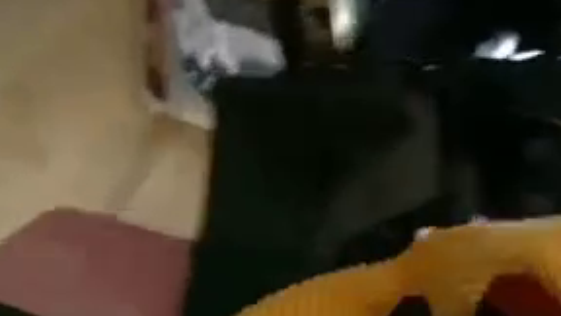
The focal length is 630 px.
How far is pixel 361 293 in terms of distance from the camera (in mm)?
96

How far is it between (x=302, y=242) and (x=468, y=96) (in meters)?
0.065

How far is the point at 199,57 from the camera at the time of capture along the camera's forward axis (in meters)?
0.452

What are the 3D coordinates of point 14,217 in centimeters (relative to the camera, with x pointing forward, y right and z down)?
(32.4, -12.4, 3.0)

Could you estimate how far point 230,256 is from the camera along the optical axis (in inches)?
5.81

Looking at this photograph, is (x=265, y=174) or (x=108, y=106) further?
(x=108, y=106)

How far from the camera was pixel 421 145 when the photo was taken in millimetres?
148

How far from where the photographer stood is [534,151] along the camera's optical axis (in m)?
0.173

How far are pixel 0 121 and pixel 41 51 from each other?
0.185 feet

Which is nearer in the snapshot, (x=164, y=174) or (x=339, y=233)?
(x=339, y=233)

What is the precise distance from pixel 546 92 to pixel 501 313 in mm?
107

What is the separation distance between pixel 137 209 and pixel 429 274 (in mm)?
291

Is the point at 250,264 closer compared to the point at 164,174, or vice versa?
the point at 250,264

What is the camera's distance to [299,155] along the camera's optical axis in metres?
0.154

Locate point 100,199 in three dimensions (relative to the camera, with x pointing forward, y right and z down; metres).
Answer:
(0.356, -0.093, 0.024)

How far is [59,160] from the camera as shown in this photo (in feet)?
1.164

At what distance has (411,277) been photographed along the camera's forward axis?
9.4cm

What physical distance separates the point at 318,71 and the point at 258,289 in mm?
57

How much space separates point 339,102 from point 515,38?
0.081m

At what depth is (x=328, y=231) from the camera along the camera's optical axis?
142 millimetres

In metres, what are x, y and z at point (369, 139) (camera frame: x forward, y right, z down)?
(0.148, 0.021, -0.004)
